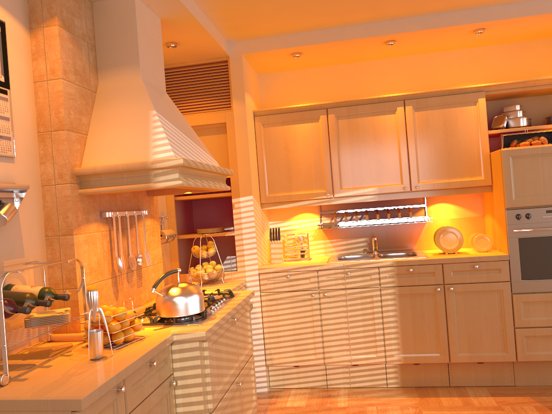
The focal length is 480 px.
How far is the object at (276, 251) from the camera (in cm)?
389.6
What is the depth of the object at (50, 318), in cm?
202.2
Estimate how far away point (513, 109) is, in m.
3.75
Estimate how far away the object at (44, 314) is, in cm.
202.2
